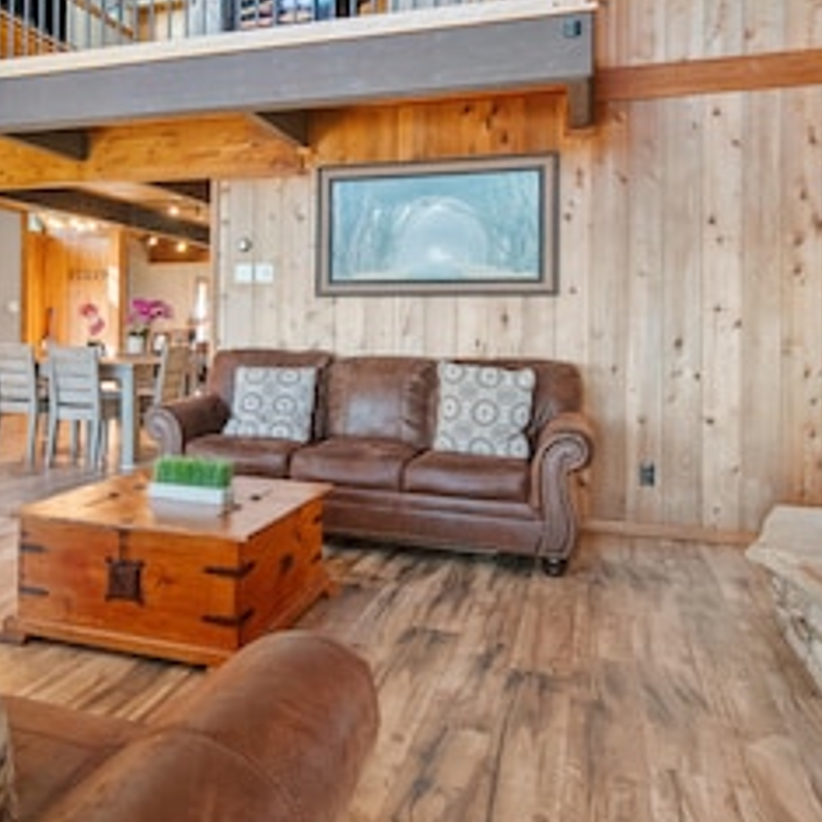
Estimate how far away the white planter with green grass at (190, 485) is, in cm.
285.9
